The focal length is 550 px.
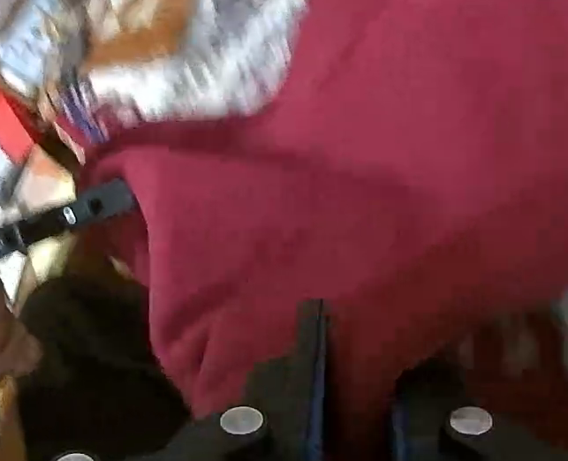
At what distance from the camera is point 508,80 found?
21.3 centimetres

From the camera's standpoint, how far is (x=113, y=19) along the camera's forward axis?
2.189 feet

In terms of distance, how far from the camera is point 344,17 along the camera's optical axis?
0.344 m

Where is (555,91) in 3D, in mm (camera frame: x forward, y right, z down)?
(193, 108, -54)

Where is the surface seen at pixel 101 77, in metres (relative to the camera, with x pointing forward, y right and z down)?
(0.649, -0.238, -0.190)

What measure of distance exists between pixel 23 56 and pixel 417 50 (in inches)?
60.63

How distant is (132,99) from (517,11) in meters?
0.505

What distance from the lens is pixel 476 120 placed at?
0.217m

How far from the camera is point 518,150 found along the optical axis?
7.51 inches

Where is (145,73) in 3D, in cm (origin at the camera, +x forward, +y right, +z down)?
(61.6, -16.9, -18.3)

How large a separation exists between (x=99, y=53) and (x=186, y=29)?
140 millimetres

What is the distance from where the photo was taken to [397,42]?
10.86 inches

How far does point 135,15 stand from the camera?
631 millimetres

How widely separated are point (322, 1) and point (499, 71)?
0.657 ft

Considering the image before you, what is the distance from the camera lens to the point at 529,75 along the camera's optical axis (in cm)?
20.5

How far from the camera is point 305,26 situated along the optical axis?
1.229 ft
